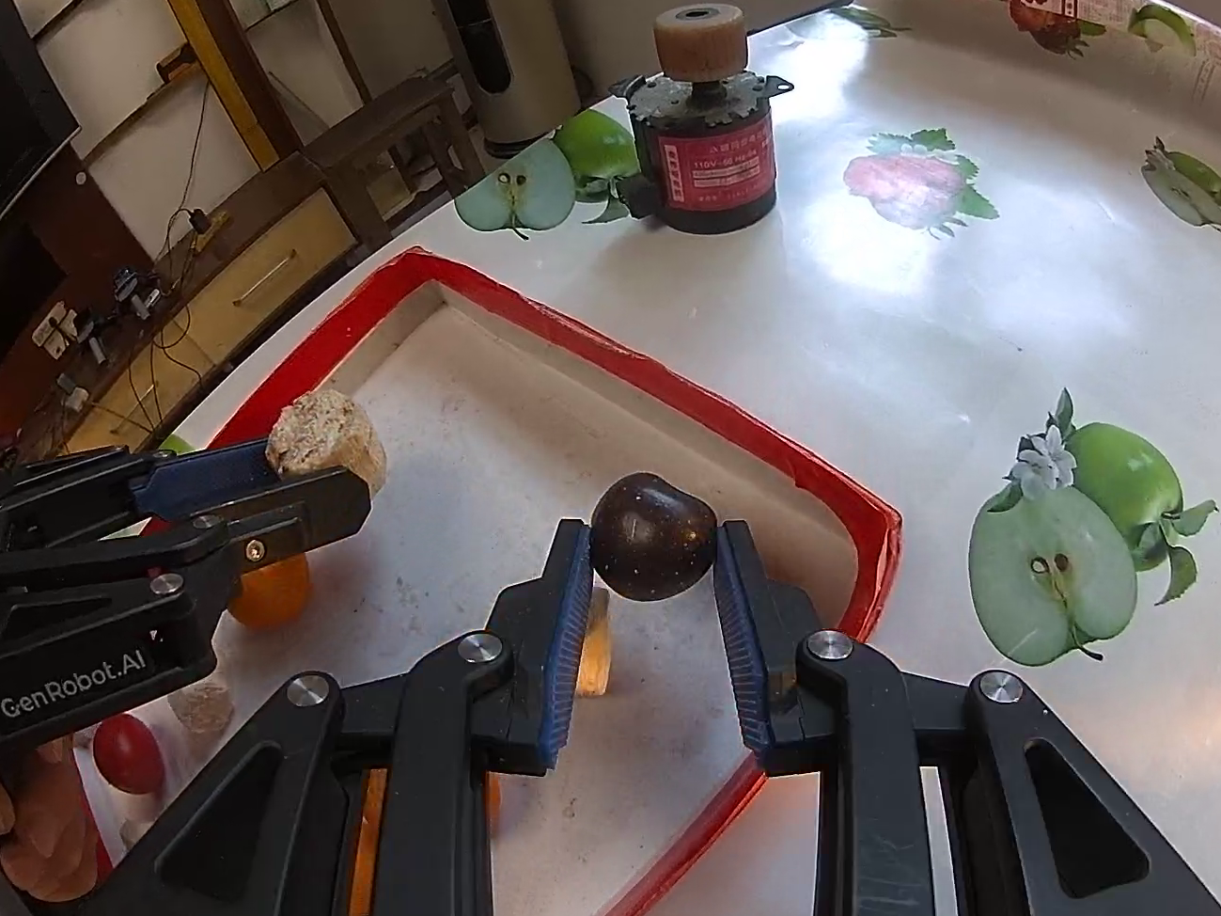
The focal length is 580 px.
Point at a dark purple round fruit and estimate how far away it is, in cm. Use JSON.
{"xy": [653, 536], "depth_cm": 11.4}
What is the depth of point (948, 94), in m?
0.281
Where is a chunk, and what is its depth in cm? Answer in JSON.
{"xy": [318, 442], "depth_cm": 14.4}
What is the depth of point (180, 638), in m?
0.067
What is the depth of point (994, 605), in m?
0.129
